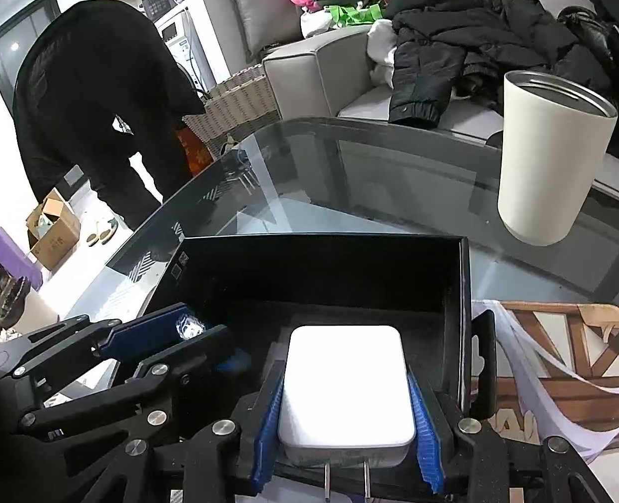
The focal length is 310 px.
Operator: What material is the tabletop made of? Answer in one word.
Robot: Glass
Operator: How far is the white plug charger @ x=346, y=388 from me, looking through this camera? Reply in plain English.
Robot: In this image, the depth of the white plug charger @ x=346, y=388 is roughly 9.8 cm.
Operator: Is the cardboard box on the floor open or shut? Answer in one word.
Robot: Open
Operator: Looking at this photo, what's the depth of the spot at pixel x=532, y=214? Reply in plain English.
Robot: The spot at pixel x=532, y=214 lies at roughly 18.5 cm from the camera.
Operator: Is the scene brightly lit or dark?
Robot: Brightly lit
